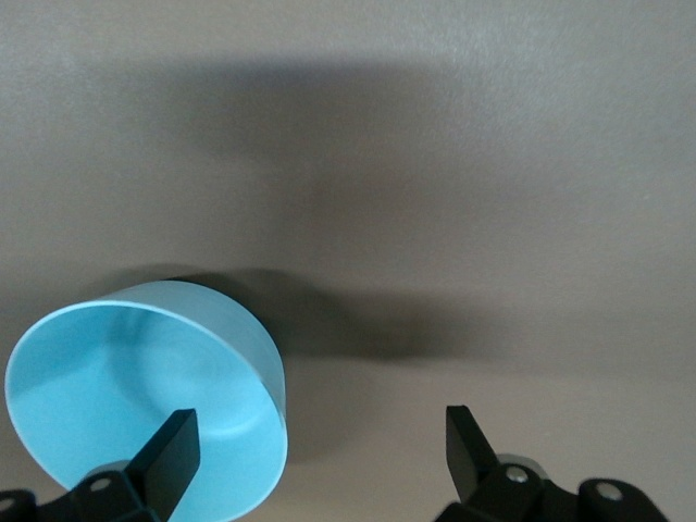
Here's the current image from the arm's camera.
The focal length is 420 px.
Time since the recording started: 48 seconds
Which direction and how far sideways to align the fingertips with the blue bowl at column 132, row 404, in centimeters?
10.4 cm to the left
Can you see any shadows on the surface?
Yes, there are dark, soft shadows across the grey surface.
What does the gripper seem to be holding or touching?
One finger reaches over the opening of a light blue cup-like container, but the gripper is open and doesn't appear to be gripping it.
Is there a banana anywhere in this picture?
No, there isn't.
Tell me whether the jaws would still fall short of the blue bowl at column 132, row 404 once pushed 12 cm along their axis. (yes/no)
No
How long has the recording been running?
It has been running for 48 seconds.
